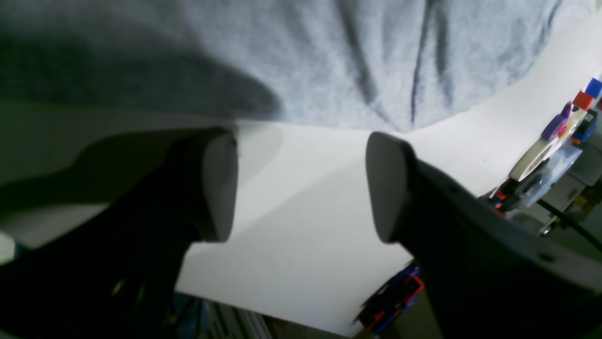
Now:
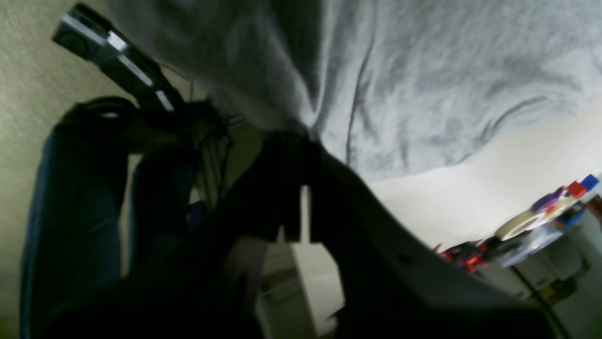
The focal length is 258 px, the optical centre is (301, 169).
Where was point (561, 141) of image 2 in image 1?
[559, 55]
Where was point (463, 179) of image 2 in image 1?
[446, 143]
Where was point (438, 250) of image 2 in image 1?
hidden
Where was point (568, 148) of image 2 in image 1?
[568, 59]
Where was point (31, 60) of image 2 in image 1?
out of view
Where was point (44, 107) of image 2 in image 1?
hidden
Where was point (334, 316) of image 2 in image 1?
[360, 313]
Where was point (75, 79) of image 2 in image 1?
hidden
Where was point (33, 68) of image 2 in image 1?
out of view
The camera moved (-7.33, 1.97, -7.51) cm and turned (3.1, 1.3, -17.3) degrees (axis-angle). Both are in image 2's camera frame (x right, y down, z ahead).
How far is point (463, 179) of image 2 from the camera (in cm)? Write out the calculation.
Same point in image 1: (446, 143)
Lens distortion: small
Without the rotation = (446, 143) rotated by (-3.1, -1.3, 17.3) degrees = (438, 200)
Shift in x = 438 - 463 = -25 px
Pixels from centre = 438 - 301 = 137 px
Depth = (focal length * move right - pixels from centre * move ahead) / shift = (258 * (-7.33) - 137 * (-7.51)) / (-25) = (-1891.14 - (-1028.87)) / (-25) = -862.27 / (-25) = 34.5 cm
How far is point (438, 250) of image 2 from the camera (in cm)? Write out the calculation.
Same point in image 1: hidden, so can't triangulate
Depth by eye ~ 62.1 cm
